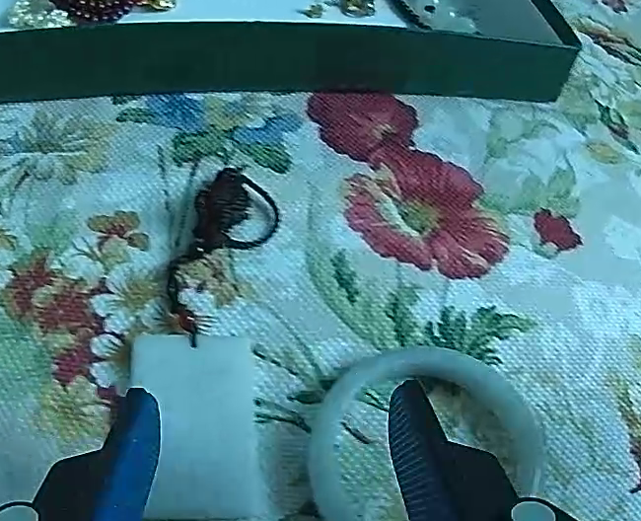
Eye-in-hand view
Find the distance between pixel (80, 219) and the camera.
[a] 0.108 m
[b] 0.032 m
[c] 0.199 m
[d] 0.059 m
c
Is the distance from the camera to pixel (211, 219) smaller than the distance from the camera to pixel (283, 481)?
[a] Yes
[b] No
b
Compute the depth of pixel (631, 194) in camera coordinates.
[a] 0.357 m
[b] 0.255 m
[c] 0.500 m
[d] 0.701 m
b
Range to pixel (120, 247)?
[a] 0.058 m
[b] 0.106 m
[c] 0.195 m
c
